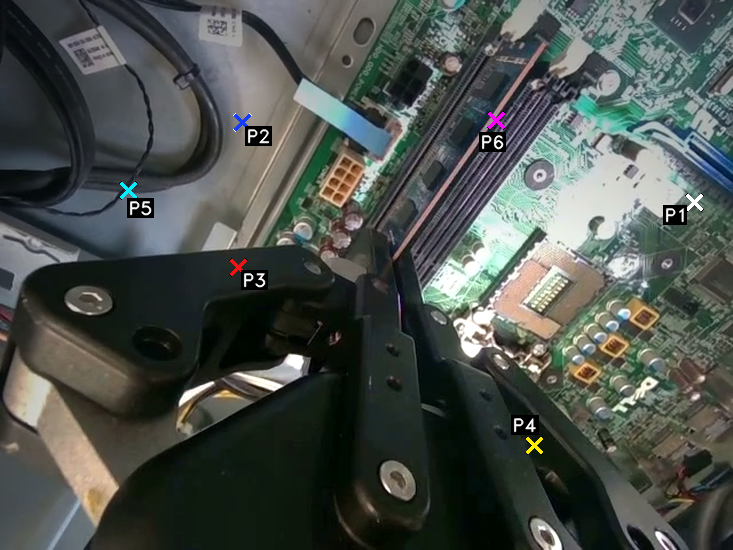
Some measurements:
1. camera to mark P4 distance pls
~9.6cm.
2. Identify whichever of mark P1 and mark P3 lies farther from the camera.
Mark P1.
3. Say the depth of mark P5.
~18.0cm.
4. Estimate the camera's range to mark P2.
~18.0cm.
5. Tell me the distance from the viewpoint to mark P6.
~16.3cm.
